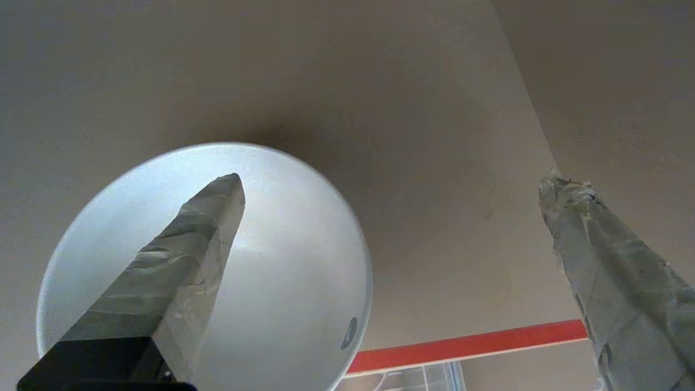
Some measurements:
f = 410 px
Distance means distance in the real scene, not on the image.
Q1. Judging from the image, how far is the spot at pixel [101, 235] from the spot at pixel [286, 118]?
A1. approximately 128 millimeters

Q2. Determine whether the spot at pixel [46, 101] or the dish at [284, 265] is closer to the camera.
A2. the dish at [284, 265]

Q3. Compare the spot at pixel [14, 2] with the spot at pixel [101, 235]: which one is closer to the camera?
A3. the spot at pixel [101, 235]

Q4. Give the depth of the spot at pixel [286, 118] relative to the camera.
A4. approximately 261 millimeters

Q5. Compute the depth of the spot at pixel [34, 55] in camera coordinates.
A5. approximately 272 millimeters

